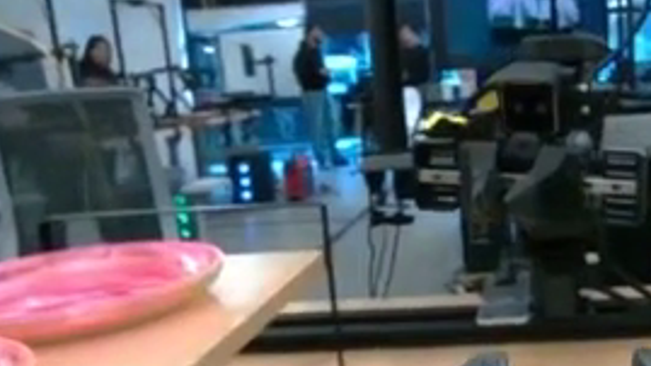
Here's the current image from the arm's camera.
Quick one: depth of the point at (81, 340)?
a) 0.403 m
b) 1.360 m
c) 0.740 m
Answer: a)
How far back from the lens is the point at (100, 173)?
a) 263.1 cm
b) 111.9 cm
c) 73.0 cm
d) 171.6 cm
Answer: a)
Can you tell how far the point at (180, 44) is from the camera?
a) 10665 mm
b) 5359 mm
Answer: b)
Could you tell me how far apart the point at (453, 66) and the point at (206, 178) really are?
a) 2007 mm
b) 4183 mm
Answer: b)
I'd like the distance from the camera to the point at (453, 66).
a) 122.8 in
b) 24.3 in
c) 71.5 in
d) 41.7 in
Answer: d)
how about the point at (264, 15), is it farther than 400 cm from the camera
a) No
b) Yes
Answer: b)
